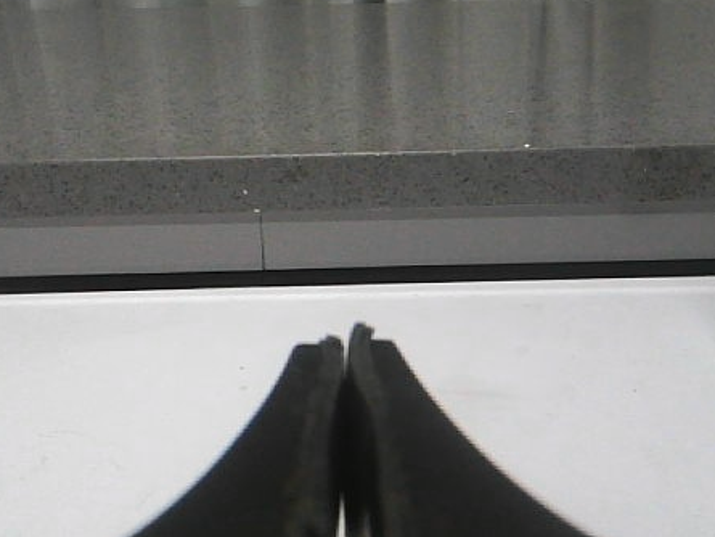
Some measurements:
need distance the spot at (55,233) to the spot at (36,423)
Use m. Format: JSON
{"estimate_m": 0.159}
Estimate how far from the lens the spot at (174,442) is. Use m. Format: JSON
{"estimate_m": 0.403}
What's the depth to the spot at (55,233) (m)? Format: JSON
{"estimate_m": 0.533}
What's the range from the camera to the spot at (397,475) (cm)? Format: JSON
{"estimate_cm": 8.2}
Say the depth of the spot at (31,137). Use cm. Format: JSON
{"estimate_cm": 54.9}
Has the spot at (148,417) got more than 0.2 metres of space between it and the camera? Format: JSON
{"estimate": true}
